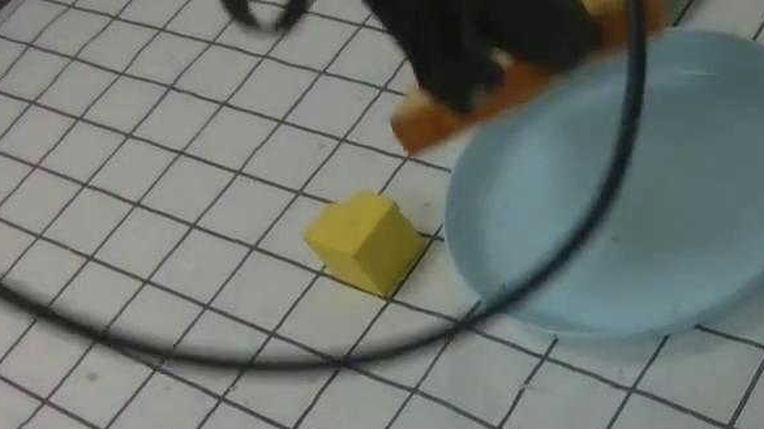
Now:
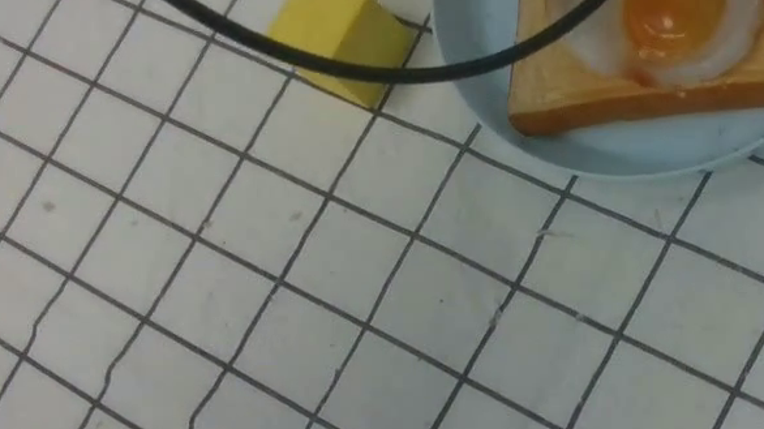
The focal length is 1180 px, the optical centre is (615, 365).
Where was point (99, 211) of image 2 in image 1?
[137, 380]
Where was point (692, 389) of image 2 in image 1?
out of view
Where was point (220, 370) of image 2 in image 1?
out of view
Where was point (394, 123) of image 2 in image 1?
[404, 307]
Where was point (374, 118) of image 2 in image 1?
[387, 303]
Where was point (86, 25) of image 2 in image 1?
[146, 238]
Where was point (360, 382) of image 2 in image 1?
out of view
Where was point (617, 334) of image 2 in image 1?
out of view
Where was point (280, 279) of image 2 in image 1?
out of view
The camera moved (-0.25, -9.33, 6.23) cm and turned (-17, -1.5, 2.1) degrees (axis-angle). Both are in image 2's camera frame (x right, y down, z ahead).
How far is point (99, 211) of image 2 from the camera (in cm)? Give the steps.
Same point in image 1: (137, 380)
Lens distortion: small
With the camera's turn undone = (137, 380) rotated by (17, 1.5, -2.1) degrees = (149, 40)
Parallax in y = 40 - 211 = -171 px
Pixels from centre = 40 - 365 = -325 px
Depth = (focal length * move down - pixels from centre * move ahead) / parallax = (1180 * (-9.33) - (-325) * 6.23) / (-171) = (-11009.4 - (-2024.75)) / (-171) = -8984.65 / (-171) = 52.5 cm
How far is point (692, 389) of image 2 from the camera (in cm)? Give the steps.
Same point in image 1: out of view, so can't triangulate
Depth by eye ~ 41.1 cm
